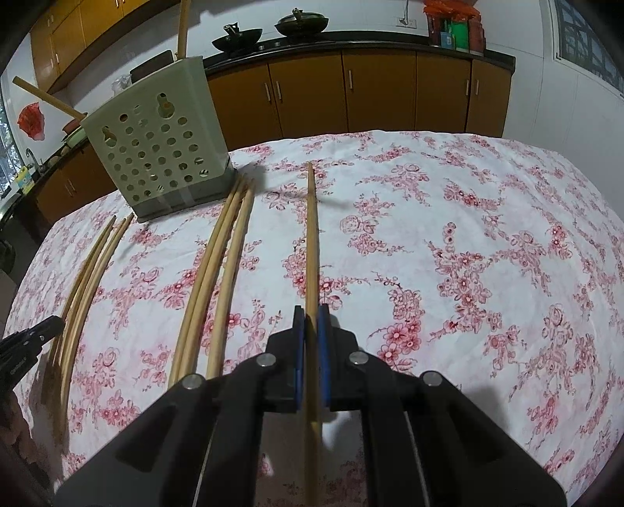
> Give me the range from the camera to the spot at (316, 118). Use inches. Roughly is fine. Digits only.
47
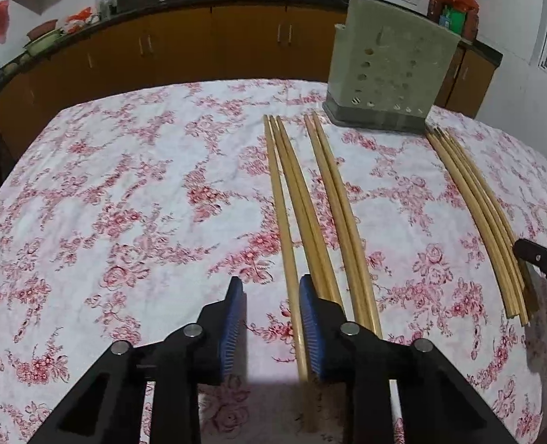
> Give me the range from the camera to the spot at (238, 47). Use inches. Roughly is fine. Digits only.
42
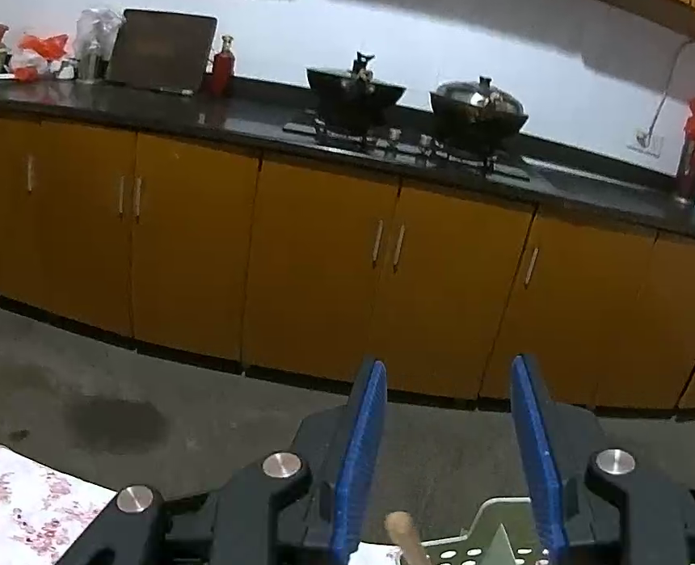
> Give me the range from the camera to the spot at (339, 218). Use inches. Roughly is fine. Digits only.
53
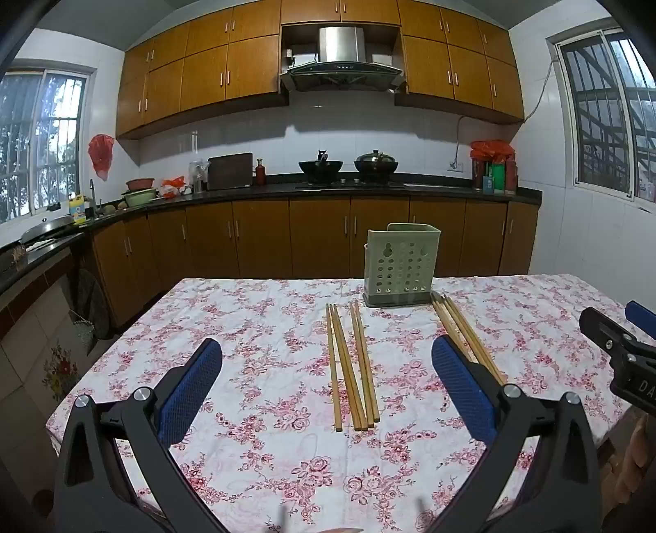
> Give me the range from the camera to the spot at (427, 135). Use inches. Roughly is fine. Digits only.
73
